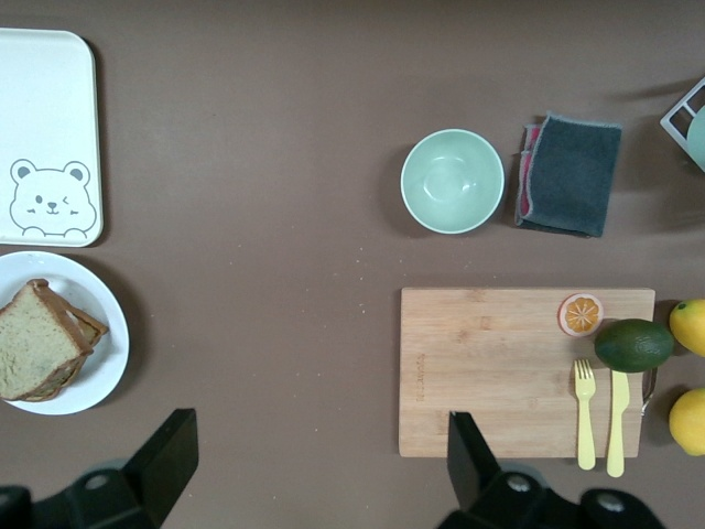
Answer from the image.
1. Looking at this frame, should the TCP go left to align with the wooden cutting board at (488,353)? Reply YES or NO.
NO
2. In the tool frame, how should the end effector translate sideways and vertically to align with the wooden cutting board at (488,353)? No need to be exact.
Move 19 centimeters to the right and 10 centimeters down.
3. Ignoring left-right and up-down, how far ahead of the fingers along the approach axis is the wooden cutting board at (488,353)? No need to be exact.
I'd say 39 centimeters.
